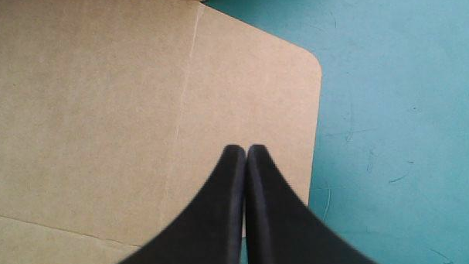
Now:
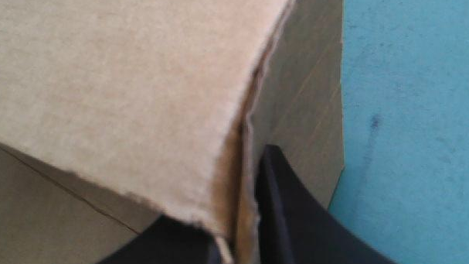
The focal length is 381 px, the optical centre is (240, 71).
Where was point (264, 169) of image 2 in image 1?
on the gripper
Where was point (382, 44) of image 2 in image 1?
out of view
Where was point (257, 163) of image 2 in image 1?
on the gripper
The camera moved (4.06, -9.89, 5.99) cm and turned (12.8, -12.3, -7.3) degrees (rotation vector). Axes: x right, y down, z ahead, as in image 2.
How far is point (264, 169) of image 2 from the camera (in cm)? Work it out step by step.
Same point in image 1: it moves with the camera, so can't triangulate
Estimated depth ≈ 10.0 cm
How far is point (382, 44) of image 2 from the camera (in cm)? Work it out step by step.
Same point in image 1: out of view, so can't triangulate
Estimated depth ≈ 26.9 cm
